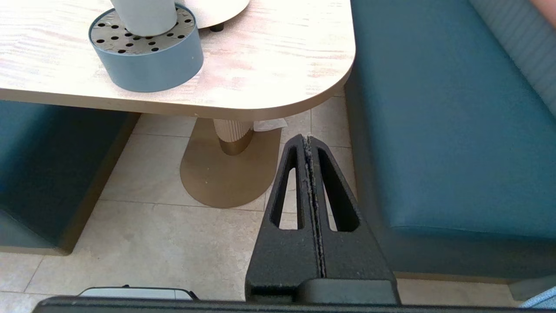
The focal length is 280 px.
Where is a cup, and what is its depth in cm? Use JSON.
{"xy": [145, 18], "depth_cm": 29.8}
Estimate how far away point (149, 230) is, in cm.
96.6
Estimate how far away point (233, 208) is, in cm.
101.8
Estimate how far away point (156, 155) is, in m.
1.146
